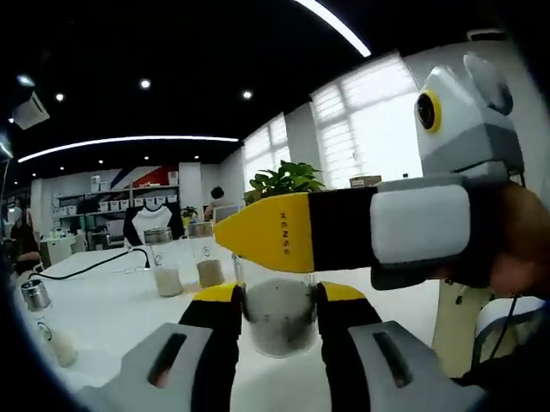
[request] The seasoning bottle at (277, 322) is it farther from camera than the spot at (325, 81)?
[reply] no
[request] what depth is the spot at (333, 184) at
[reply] It's roughly 2.53 m from the lens.
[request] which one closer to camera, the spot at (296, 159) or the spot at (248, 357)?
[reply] It looks like the spot at (248, 357) is nearer.
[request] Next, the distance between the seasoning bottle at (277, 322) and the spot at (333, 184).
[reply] Just about 2.59 m.
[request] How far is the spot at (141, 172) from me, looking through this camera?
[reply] Somewhere near 3.93 m.
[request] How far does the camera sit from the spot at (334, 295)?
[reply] Its depth is about 0.08 m.
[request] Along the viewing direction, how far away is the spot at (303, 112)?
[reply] Roughly 2.74 m from the viewpoint.
